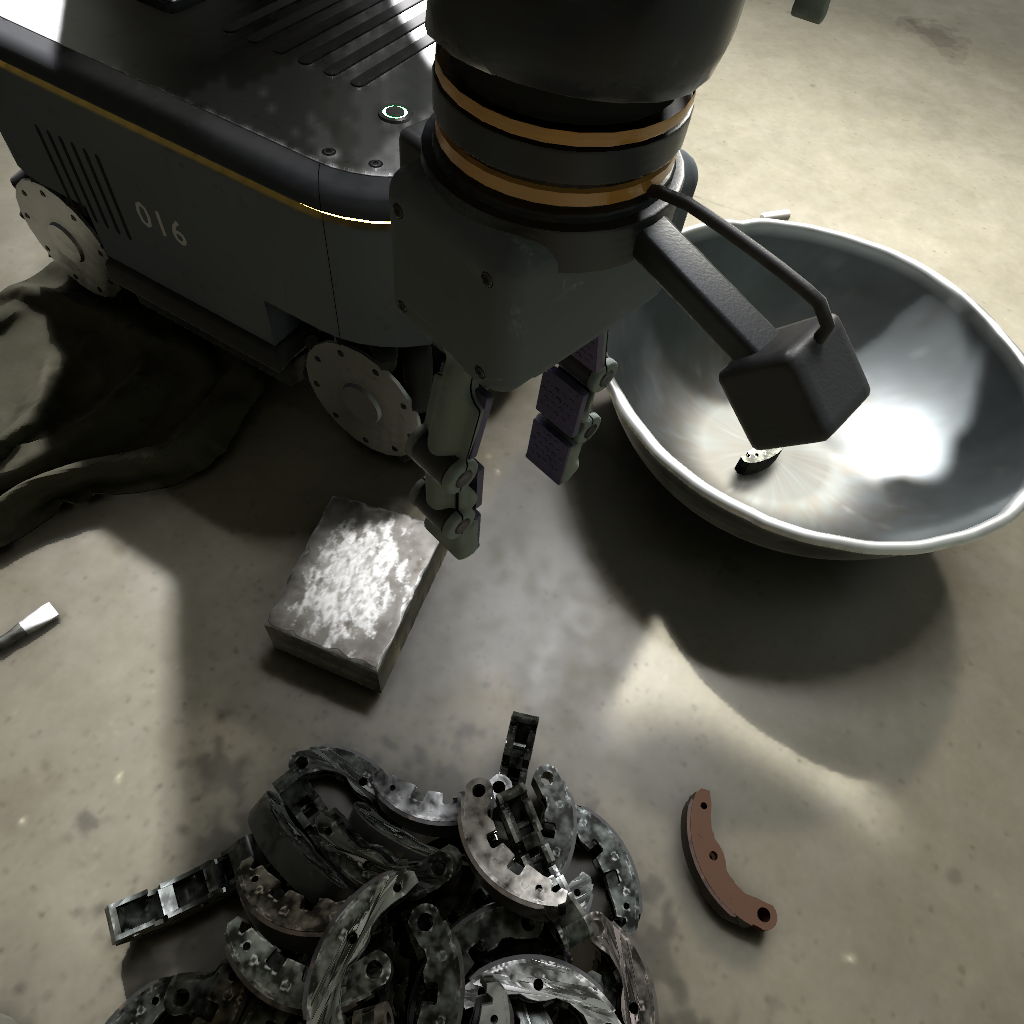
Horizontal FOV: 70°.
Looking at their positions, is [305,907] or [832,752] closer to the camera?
[305,907]

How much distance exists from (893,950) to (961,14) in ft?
4.88

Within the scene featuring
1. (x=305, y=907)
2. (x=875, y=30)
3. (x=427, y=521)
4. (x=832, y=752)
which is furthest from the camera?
(x=875, y=30)

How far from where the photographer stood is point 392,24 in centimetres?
52.8

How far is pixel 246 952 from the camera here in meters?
0.36

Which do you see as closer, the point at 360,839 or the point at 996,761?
the point at 360,839

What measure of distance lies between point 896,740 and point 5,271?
881 millimetres

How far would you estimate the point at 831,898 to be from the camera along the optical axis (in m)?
0.46

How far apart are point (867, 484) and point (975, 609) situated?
130mm

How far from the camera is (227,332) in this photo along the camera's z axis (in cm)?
57.5

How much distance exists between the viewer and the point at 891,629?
56.8cm

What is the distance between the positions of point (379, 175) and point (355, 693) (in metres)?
0.33

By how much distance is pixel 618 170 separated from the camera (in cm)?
16.4

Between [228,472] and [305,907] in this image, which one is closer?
[305,907]

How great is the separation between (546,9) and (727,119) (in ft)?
3.26

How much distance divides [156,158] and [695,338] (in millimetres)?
465

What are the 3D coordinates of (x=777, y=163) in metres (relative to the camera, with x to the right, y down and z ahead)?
(0.341, -0.447, 0.934)

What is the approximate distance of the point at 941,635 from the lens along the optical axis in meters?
0.57

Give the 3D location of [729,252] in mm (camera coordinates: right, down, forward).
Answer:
(200, -239, 671)

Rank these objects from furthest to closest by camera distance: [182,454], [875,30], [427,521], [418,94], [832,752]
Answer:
[875,30] > [182,454] > [832,752] > [418,94] > [427,521]

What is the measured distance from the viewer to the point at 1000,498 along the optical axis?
531mm

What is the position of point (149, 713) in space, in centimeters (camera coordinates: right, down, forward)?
(-24.1, 13.4, 48.5)

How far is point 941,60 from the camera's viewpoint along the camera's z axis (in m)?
1.15
